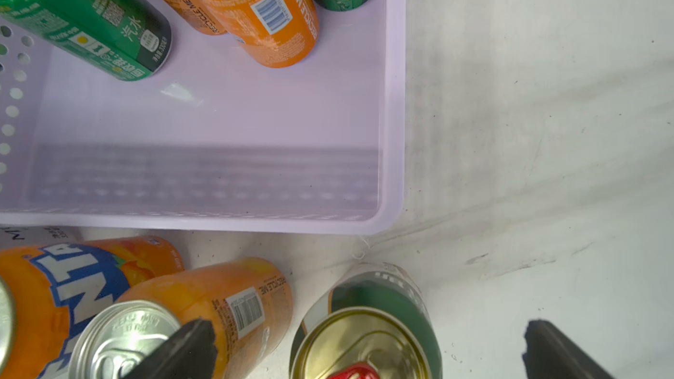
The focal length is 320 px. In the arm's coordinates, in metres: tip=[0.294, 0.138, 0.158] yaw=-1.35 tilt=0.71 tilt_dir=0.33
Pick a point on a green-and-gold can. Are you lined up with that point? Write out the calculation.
Green-and-gold can: at (365, 374)
Spot straight below the gripper: (379, 311)
Error right in the image ≈ -0.005 m
Error up in the image ≈ -0.020 m
Image right, in the arm's axes = (cos(yaw), sin(yaw)) = (cos(-1.35), sin(-1.35)) = (0.219, -0.976)
Image up, in the arm's axes = (-sin(yaw), cos(yaw)) = (0.976, 0.219)
Move = error right × image right + error up × image up = -0.005 × (0.219, -0.976) + (-0.020) × (0.976, 0.219) = (-0.021, 0.000) m
New position = tip + move = (0.294, 0.138) + (-0.021, 0.000) = (0.273, 0.138) m
Distance to move = √((-0.021)² + 0.000²) = 0.021 m
Lined up (within 0.02 m)? 0.021 ≥ 0.02, so no
